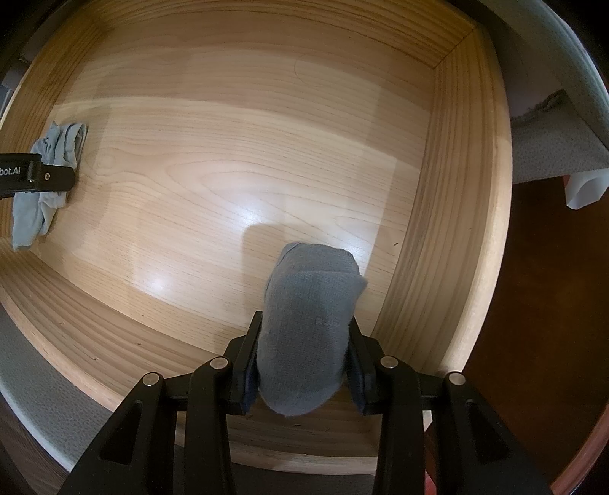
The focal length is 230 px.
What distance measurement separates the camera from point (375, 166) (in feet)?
0.455

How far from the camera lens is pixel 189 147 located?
4.94 inches

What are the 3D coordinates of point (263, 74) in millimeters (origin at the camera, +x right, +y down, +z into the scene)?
(-30, -131, 124)

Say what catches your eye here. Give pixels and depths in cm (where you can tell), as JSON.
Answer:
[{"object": "folded grey sock", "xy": [308, 331], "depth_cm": 8.5}, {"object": "underwear", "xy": [30, 214]}]

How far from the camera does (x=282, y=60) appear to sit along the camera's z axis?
0.408 feet

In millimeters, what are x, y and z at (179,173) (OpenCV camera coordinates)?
(-82, -55, 127)

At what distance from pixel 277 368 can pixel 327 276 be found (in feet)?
0.136

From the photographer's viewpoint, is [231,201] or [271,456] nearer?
[271,456]

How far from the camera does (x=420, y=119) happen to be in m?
0.139

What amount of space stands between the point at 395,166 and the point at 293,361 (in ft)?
0.438

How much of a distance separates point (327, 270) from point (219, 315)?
83 mm

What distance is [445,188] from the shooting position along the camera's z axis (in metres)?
0.117

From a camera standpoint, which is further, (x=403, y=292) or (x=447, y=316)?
(x=403, y=292)

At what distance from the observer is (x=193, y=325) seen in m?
0.137

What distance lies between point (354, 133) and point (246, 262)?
109 mm

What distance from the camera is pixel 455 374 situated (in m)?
0.066

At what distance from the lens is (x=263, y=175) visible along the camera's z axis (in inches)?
5.22
